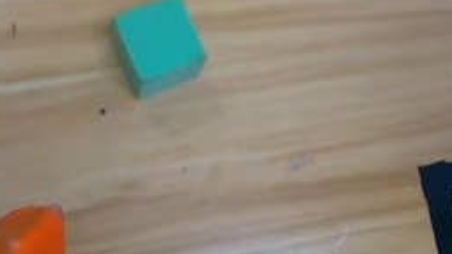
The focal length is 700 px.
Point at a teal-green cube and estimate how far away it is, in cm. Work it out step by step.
Pixel: (158, 47)
Edges: (123, 60), (195, 31)
Apparent size = sqrt((195 - 123)**2 + (60 - 31)**2) = 78 px
True size ~ 4.3 cm
Distance from the camera = focal length * true size / apparent size = 700 * 4.3 / 78 = 38.6 cm
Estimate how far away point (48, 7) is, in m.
0.412
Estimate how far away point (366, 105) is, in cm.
44.2
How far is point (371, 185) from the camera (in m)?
0.436
